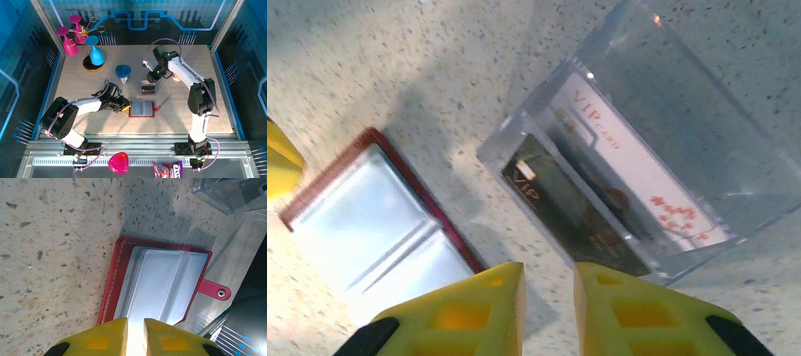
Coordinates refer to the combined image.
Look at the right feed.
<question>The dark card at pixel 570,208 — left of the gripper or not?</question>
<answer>nope</answer>
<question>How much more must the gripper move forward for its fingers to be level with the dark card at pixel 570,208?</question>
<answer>It's 76 mm.</answer>
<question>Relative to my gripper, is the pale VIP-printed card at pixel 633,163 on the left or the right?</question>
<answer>From what I can see, right.</answer>
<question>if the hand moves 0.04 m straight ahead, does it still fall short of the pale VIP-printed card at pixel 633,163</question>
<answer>yep</answer>
